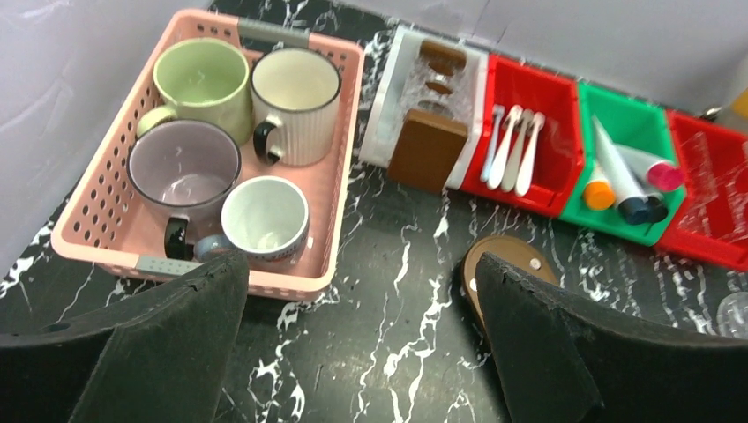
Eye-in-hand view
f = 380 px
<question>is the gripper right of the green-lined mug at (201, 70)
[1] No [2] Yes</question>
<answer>2</answer>
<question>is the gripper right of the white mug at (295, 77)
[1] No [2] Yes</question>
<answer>2</answer>
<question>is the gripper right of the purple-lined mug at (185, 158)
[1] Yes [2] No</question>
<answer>1</answer>
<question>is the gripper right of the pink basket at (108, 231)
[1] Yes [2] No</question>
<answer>1</answer>
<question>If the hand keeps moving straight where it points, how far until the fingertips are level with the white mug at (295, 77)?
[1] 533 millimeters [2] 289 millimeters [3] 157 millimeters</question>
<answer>2</answer>
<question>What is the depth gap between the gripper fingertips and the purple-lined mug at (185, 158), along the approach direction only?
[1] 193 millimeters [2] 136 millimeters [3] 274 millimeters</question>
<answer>1</answer>
